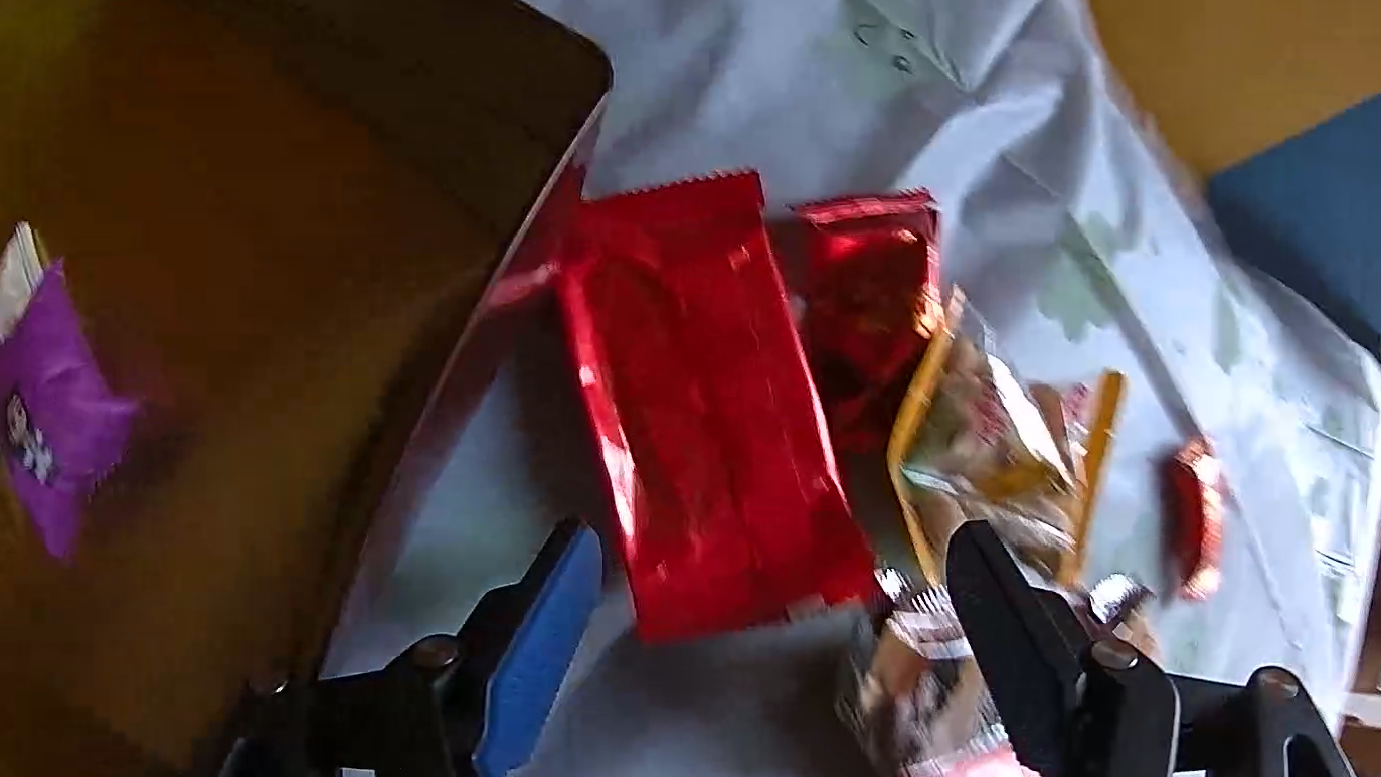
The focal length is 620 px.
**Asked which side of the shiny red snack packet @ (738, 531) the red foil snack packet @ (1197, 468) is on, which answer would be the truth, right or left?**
right

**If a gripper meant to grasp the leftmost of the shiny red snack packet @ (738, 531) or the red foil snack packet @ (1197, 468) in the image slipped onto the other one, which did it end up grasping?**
the red foil snack packet

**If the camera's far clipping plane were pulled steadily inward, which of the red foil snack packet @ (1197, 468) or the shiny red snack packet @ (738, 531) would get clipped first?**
the red foil snack packet

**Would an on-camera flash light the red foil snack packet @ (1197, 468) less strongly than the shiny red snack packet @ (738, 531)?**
yes

